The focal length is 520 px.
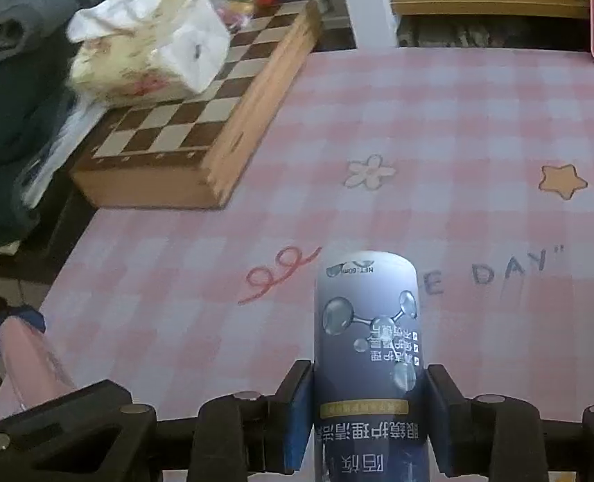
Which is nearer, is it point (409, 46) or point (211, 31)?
point (211, 31)

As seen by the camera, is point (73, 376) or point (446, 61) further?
point (446, 61)

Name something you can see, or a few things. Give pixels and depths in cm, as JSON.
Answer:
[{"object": "bottle", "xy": [369, 345], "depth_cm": 12.6}]

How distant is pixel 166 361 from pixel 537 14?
45.1 centimetres

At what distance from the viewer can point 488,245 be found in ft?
1.01

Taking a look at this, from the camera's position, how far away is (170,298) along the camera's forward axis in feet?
1.17

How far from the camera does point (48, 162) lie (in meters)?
0.46

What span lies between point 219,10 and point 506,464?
510mm

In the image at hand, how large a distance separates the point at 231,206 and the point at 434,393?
304 millimetres

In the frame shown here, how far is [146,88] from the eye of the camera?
414 mm

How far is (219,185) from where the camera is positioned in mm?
388

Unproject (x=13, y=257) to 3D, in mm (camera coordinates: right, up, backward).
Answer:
(-274, -14, -445)

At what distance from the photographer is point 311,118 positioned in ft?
1.46

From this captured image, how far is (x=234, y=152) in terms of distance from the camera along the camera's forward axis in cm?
40.4

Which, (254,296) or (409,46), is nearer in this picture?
(254,296)

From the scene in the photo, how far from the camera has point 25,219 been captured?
419 mm

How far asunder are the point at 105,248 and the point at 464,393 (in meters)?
0.30

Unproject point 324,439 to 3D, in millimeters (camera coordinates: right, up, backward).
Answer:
(6, -49, -121)
